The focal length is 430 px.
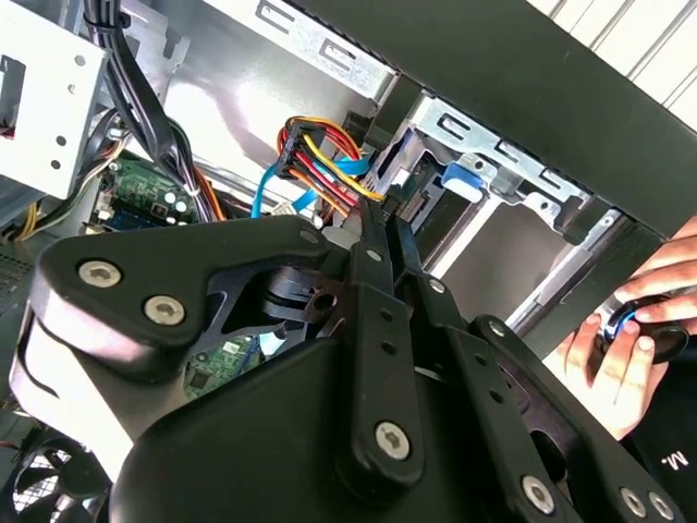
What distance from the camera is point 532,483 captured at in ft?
0.219

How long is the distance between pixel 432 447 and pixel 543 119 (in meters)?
0.121

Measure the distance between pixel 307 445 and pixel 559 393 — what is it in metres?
0.066

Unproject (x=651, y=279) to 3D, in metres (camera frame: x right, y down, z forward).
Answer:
(0.267, 0.018, 0.374)

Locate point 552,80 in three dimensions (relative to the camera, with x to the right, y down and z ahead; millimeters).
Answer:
(68, -59, 141)

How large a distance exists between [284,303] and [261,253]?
21 mm

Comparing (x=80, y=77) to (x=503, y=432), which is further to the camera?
(x=80, y=77)

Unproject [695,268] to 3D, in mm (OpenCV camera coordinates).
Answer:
(290, 8, 355)

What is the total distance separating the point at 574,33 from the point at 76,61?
295 millimetres

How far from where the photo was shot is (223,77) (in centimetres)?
29.6

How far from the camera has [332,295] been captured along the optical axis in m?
0.114

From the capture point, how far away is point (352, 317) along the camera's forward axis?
9.1 centimetres

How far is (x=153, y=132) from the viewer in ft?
0.645

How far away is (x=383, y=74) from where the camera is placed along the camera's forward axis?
141mm

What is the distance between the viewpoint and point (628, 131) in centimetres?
15.1

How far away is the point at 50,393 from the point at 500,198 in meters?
0.163

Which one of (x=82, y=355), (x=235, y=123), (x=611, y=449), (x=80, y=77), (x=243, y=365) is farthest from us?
(x=243, y=365)

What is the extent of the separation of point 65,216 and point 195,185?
13.7 centimetres

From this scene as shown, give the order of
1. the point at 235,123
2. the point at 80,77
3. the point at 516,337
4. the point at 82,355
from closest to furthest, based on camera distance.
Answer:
the point at 82,355, the point at 516,337, the point at 80,77, the point at 235,123

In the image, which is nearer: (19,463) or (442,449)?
(442,449)

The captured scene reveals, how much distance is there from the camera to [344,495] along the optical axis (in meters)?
0.061

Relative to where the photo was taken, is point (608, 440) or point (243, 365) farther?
point (243, 365)

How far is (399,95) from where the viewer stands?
0.145 m
